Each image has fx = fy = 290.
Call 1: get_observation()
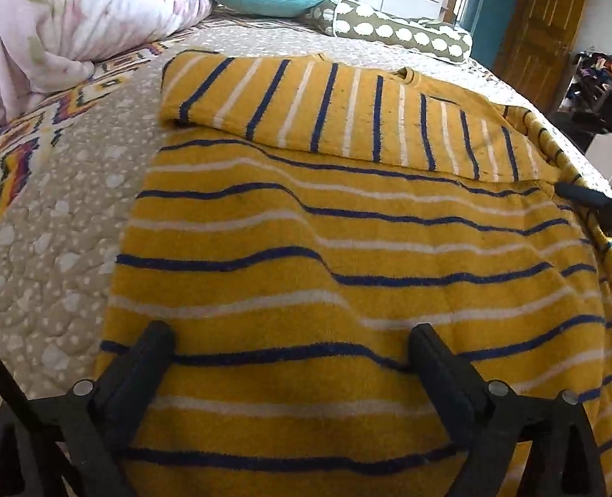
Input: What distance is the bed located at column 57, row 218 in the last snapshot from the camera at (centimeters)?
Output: It's roughly 12.6 centimeters from the lens.
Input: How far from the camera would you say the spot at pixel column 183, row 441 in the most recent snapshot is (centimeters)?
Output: 7.6 centimeters from the camera.
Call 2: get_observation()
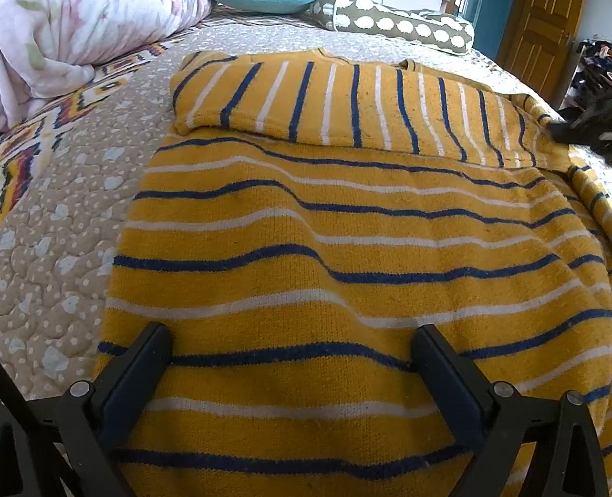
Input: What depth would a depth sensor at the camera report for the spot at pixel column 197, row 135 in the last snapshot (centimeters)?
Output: About 16.9 centimeters.
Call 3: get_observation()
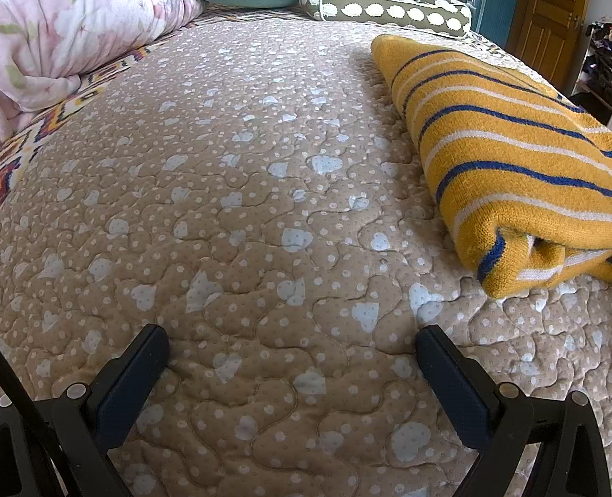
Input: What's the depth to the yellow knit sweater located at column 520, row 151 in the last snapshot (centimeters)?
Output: The depth is 10.5 centimeters.
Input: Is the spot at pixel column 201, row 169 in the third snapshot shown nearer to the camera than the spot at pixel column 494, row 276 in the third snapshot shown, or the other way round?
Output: The spot at pixel column 494, row 276 in the third snapshot shown is the nearer one.
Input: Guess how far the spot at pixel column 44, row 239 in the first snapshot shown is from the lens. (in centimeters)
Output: It's 11.6 centimeters away.
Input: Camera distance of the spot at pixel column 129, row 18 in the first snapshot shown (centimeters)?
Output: It's roughly 29.1 centimeters from the lens.
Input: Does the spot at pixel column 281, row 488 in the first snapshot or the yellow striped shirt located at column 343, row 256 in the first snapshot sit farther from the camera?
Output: The more distant is the yellow striped shirt located at column 343, row 256 in the first snapshot.
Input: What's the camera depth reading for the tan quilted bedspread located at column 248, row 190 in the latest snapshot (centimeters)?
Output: 15.4 centimeters or so.
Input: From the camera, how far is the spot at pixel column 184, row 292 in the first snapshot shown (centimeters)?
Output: Depth: 10.8 centimeters.
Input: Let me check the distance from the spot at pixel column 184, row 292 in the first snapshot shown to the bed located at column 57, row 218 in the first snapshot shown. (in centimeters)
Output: It comes to 10.5 centimeters.
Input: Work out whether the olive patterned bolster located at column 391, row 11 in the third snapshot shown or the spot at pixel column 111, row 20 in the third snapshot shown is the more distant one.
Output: The olive patterned bolster located at column 391, row 11 in the third snapshot shown is deeper.
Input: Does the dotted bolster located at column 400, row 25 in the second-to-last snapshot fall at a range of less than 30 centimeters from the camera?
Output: no
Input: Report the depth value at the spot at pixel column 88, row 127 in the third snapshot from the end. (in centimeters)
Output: The spot at pixel column 88, row 127 in the third snapshot from the end sits about 18.4 centimeters away.
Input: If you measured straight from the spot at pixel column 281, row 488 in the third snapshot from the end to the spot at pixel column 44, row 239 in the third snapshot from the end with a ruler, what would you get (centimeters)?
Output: Somewhere around 16.8 centimeters.
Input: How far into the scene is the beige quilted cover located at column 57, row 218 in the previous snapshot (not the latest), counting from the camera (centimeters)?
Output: Maybe 12.9 centimeters.
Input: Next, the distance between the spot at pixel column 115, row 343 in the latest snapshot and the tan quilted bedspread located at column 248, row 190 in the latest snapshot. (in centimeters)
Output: Approximately 10.2 centimeters.
